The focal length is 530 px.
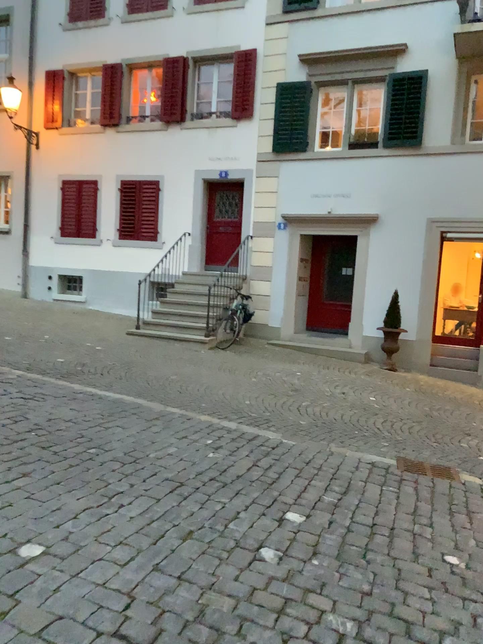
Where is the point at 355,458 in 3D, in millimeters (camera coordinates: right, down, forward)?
(1048, 1312, 4898)

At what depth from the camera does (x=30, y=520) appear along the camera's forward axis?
279 cm

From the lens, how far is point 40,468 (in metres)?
3.53

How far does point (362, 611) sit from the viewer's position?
94.6 inches

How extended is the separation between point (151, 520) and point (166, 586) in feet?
2.16

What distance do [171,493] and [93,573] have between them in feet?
3.61

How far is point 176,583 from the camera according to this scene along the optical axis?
2.39 m

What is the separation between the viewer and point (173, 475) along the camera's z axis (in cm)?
379

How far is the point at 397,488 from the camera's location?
4.22m

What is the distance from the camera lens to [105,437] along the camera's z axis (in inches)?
173

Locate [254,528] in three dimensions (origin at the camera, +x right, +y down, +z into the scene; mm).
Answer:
(79, 1240, 3100)

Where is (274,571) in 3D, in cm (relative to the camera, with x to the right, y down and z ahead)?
(17, 126, 263)

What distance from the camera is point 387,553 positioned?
3.01 metres

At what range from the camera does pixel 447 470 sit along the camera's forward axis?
4762 mm
